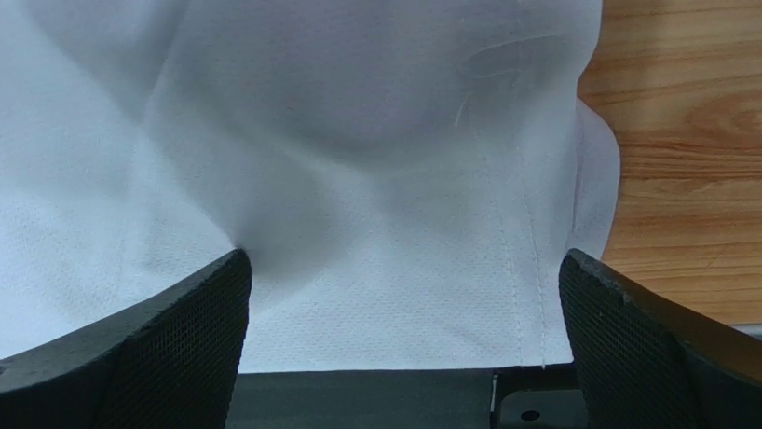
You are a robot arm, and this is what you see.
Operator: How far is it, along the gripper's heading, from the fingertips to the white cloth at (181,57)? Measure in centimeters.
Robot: About 1.5 centimeters along the axis.
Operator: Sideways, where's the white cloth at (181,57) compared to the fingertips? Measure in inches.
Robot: Estimate: 1.8 inches left.
